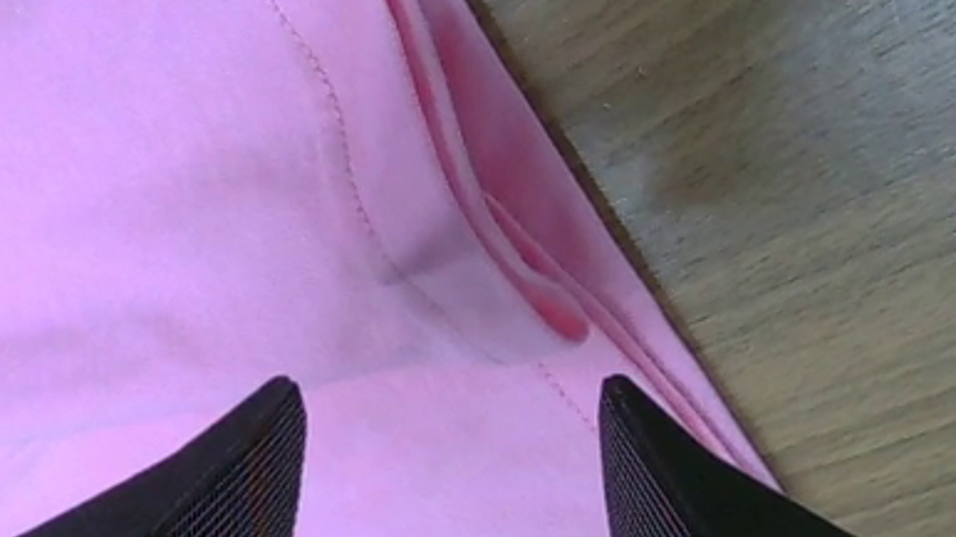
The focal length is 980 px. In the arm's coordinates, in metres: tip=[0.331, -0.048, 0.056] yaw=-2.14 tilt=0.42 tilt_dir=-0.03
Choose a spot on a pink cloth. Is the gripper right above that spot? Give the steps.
Pink cloth: at (184, 139)
Where the gripper would land: (492, 288)
Error right in the picture ~ -0.060 m
Error up in the picture ~ 0.022 m
Picture right, in the arm's axes = (cos(yaw), sin(yaw)) = (cos(-2.14), sin(-2.14)) = (-0.539, -0.842)
Picture up, in the arm's axes = (-sin(yaw), cos(yaw)) = (0.842, -0.539)
Move = error right * picture right + error up * picture up = -0.060 * (-0.539, -0.842) + 0.022 * (0.842, -0.539) = (0.051, 0.039) m
Target = tip + move = (0.331, -0.048) + (0.051, 0.039) = (0.382, -0.009) m
Length of the move = sqrt(0.051**2 + 0.039**2) = 0.064 m
Lined up (within 0.02 m)? 0.064 >= 0.02, so no
